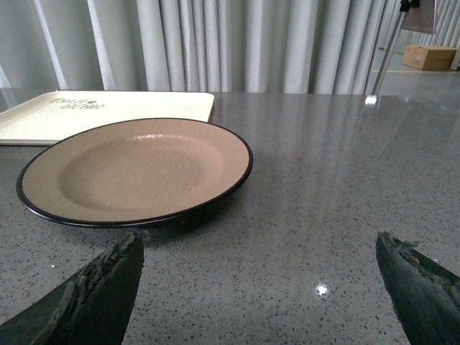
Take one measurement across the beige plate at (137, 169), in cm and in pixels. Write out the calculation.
Physical size ≈ 21.2 cm
Edges: (17, 179), (251, 168)
Apparent size = sqrt((251 - 17)^2 + (179 - 168)^2) = 234 px
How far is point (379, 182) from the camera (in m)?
0.350
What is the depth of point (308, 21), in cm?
62.3
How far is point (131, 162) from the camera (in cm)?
34.0
